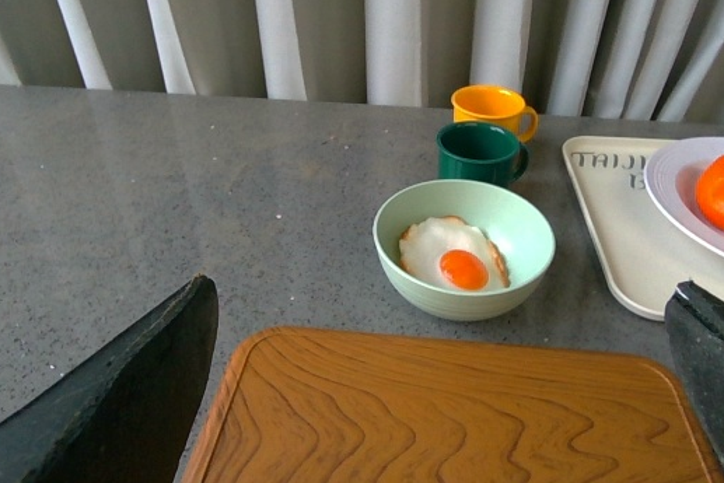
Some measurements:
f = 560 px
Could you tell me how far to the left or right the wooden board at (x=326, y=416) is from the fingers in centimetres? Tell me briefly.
Looks like 4.3 centimeters left.

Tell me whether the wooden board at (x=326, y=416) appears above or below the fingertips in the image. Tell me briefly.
The wooden board at (x=326, y=416) appears below the fingertips in the image.

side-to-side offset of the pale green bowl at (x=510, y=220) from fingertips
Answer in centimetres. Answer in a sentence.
It's 9.0 centimeters right.

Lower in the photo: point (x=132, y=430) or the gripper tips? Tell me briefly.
In the photo, point (x=132, y=430) appears lower than the gripper tips.

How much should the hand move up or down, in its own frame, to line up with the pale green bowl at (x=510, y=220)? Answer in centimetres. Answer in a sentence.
You'd move 18.2 centimeters down.

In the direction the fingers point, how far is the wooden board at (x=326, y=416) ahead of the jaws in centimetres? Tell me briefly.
Close to 13.5 centimeters.

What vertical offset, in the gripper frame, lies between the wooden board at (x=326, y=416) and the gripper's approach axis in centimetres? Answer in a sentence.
It's 21.3 centimeters down.

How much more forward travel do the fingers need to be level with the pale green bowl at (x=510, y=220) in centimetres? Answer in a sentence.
I'd say 29.1 centimeters.

